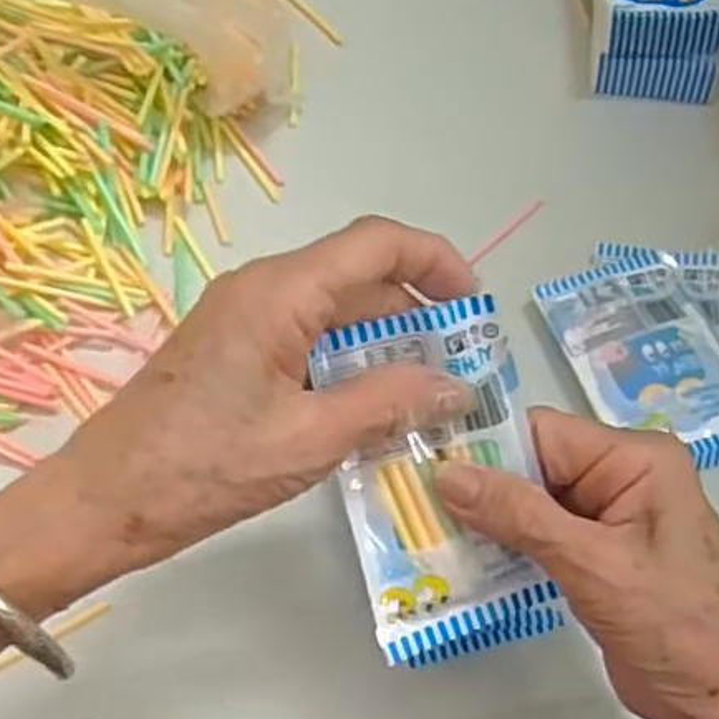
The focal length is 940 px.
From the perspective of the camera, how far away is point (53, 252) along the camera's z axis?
47.5 cm

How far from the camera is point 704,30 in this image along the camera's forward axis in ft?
1.621

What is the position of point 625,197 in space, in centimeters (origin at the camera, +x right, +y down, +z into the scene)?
(14.0, -8.5, 49.1)

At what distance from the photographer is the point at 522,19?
0.569 m

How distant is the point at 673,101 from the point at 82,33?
1.055 feet

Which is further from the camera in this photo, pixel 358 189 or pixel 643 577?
pixel 358 189

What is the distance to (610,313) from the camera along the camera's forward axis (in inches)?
17.03

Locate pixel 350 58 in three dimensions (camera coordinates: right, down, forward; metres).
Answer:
(-0.005, -0.176, 0.554)

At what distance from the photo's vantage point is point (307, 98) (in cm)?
53.4

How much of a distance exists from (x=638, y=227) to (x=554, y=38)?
14.7cm

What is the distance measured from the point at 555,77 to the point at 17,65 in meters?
0.290

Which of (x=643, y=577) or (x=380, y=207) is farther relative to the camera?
(x=380, y=207)

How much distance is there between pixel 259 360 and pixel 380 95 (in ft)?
1.089

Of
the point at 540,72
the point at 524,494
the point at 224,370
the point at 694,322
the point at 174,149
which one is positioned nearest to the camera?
the point at 224,370

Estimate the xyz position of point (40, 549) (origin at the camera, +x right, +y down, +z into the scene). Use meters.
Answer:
(-0.077, 0.046, 0.233)

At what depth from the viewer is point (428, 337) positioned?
28.8 centimetres

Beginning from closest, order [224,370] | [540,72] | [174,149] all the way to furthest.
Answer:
[224,370] < [174,149] < [540,72]

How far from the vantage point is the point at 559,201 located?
1.618 ft

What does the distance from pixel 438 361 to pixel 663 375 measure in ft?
0.540

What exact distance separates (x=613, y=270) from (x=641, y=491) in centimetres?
19.4

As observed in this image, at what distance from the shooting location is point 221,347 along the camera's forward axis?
244 mm

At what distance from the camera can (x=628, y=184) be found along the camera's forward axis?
49.5 centimetres

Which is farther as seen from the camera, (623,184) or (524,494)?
(623,184)
